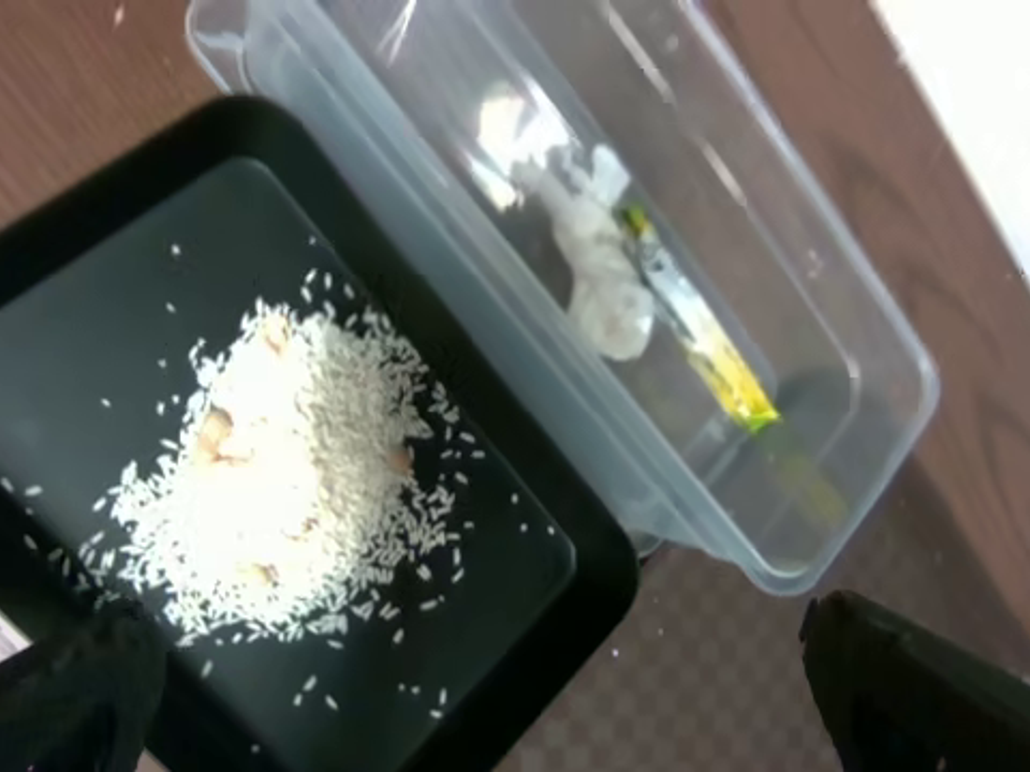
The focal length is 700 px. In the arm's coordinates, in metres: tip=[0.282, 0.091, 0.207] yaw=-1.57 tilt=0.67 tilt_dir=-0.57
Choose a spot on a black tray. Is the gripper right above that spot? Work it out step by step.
Black tray: at (35, 329)
Spot straight below the gripper: (270, 510)
Offset right in the picture: about -0.090 m
Offset up in the picture: about 0.069 m
Picture right, in the arm's axes = (cos(yaw), sin(yaw)) = (cos(-1.57), sin(-1.57)) = (0.001, -1.000)
Picture up, in the arm's axes = (-sin(yaw), cos(yaw)) = (1.000, 0.001)
Move = offset right * picture right + offset up * picture up = -0.090 * (0.001, -1.000) + 0.069 * (1.000, 0.001) = (0.069, 0.090) m
New position = tip + move = (0.282, 0.091) + (0.069, 0.090) = (0.351, 0.181) m
Length of the move = sqrt(0.069^2 + 0.090^2) = 0.113 m
Lined up (within 0.02 m)? 0.113 >= 0.02, so no
